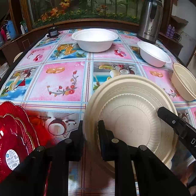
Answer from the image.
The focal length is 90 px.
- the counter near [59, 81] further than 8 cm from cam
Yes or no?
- Yes
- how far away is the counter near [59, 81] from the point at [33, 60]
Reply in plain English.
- Between the point at [33, 60] and the counter near [59, 81], the distance is 18.5 cm.
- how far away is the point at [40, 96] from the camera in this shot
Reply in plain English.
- The camera sees the point at [40, 96] at a depth of 17.3 cm.
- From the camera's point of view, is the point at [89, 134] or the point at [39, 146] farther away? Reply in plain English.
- Of the point at [39, 146] and the point at [89, 134], the one with the larger depth is the point at [89, 134].
